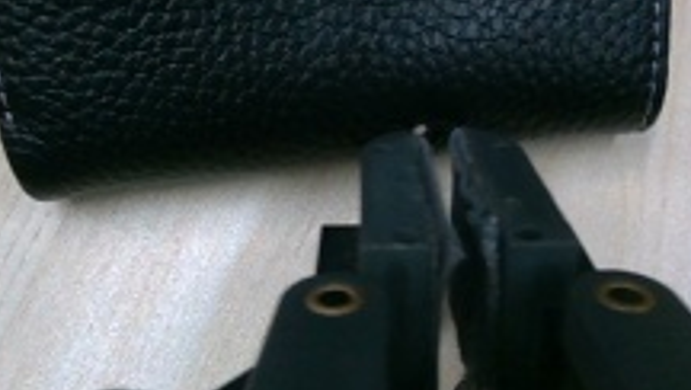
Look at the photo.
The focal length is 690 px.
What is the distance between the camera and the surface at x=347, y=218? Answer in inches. 4
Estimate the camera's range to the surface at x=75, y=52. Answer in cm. 9
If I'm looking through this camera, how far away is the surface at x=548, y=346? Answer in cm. 7
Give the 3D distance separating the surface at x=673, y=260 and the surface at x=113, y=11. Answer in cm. 9
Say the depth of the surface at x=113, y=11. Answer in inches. 4
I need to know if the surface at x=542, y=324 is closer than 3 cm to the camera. no
